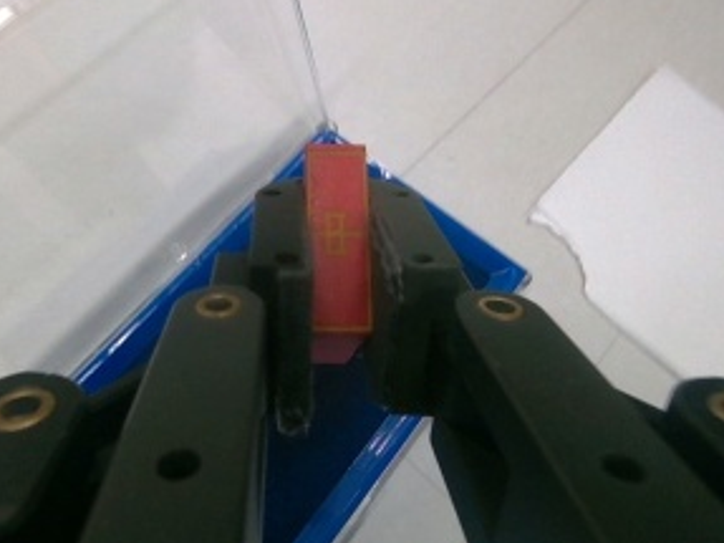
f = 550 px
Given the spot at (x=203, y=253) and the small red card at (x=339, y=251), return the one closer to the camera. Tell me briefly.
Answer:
That's the small red card at (x=339, y=251).
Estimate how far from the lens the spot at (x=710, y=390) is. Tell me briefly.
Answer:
Approximately 0.073 m.
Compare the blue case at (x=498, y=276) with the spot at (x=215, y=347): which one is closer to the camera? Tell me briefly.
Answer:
The spot at (x=215, y=347) sits closer.
